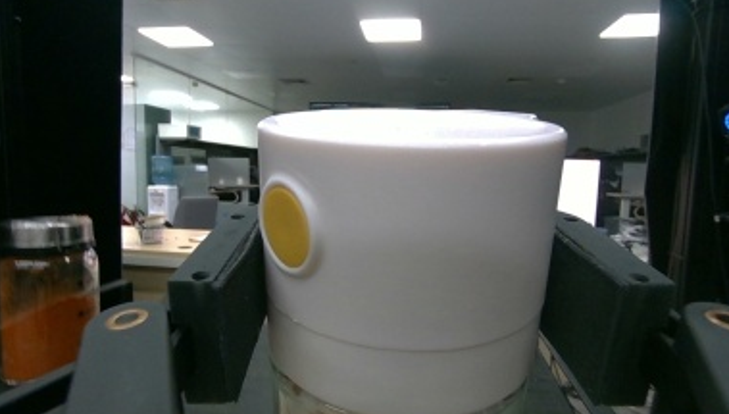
### From the camera, how far is pixel (x=201, y=137)? Reply in plain English.
Somewhere near 18.2 feet.

### Could you check which is nearer to the camera, pixel (x=197, y=210) or the orange jar at pixel (x=43, y=295)? Reply in plain English.
The orange jar at pixel (x=43, y=295) sits closer.

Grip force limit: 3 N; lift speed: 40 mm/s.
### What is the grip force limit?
3 N

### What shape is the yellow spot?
It looks oval from this angle.

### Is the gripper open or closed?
It is closed around the white lid, held apart by its width.

### Of pixel (x=210, y=337) and pixel (x=152, y=122), which is a longer way from the camera? Reply in plain English.
The more distant is pixel (x=152, y=122).

### How far is it from pixel (x=210, y=337) over to the orange jar at pixel (x=43, y=295)? Reply in plain English.
The distance is about 0.8 feet.

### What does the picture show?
A dark gripper has its jaws on either side of a large white lid with a yellow spot, with a jar of orange powder to the left and an office-like room behind.

